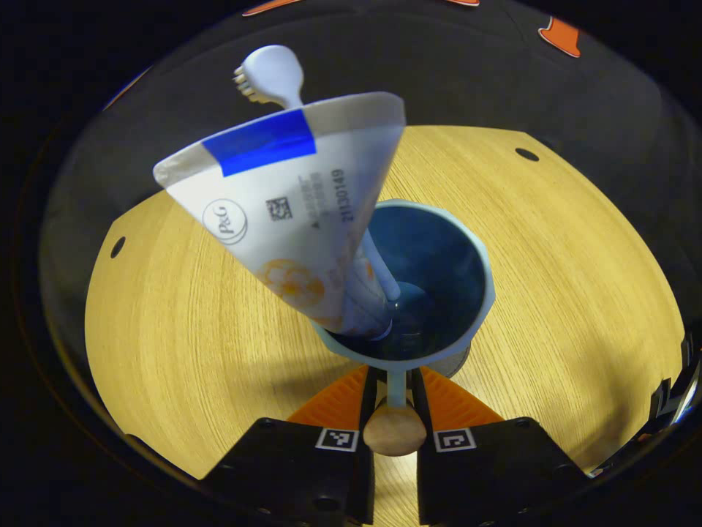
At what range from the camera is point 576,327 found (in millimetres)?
184

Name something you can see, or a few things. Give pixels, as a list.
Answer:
- white toothbrush [273, 75]
- light wooden counter [578, 293]
- dark round coaster [460, 363]
- pale blue plastic cup [425, 289]

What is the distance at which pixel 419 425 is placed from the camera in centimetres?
6.2

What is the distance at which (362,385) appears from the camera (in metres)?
0.104

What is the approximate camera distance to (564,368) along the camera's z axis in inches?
6.38

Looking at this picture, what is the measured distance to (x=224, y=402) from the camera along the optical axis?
0.202 m

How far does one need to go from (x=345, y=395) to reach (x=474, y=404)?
59 mm

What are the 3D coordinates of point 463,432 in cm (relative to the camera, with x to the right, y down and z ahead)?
(3.6, 6.7, 5.4)

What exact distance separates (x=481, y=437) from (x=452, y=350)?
0.046 meters

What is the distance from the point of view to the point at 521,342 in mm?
195

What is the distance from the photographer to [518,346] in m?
0.194

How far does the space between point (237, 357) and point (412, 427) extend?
0.238m

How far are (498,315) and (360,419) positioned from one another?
217 millimetres

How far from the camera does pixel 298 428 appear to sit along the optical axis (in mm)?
65

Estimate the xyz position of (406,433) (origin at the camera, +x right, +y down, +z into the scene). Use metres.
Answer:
(0.016, 0.066, 0.059)
